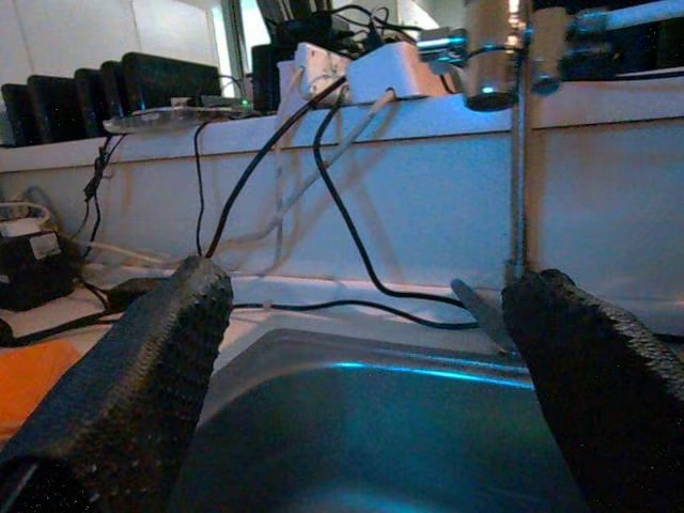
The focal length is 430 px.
The distance between the lens and the faucet at pixel (518, 160) is thirteen inches.
Of pixel (212, 79) and pixel (175, 110), the one in front from the camera's view is pixel (175, 110).
Pixel (199, 210) lies at roughly twenty-two inches from the camera.
From the lens, pixel (104, 343) is about three inches away.
